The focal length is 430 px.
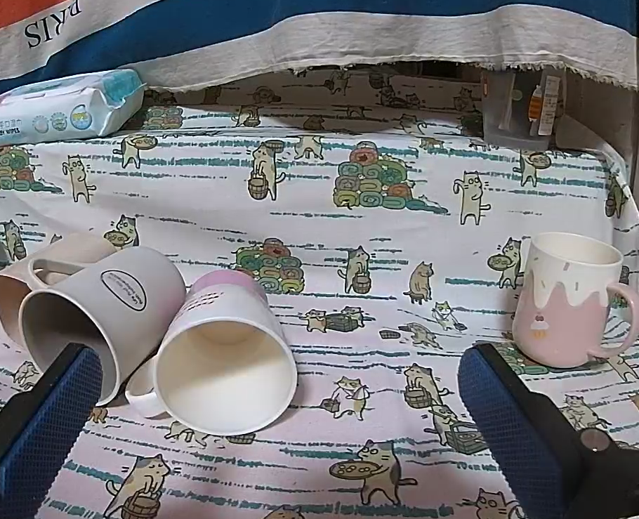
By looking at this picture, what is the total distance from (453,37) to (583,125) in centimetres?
21.0

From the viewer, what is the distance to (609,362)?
0.309 metres

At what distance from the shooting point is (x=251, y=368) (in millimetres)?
275

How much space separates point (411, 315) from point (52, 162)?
15.69 inches

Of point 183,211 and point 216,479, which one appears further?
point 183,211

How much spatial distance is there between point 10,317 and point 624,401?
0.497 m

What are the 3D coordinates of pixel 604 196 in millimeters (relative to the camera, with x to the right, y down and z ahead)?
(322, -62, 404)

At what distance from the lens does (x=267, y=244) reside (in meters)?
0.418

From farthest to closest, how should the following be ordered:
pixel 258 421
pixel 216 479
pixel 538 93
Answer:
1. pixel 538 93
2. pixel 258 421
3. pixel 216 479

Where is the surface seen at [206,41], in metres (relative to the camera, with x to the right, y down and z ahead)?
(-0.114, -0.224, 0.393)

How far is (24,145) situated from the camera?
1.245ft

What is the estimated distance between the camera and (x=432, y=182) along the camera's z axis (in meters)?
0.396

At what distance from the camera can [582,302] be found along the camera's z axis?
10.97 inches

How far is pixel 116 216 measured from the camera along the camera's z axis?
16.12 inches

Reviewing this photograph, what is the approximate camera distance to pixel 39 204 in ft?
1.300

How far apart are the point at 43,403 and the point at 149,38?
442 millimetres

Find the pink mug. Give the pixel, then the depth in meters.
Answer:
(573, 299), 0.281 meters

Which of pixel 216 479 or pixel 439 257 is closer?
pixel 216 479
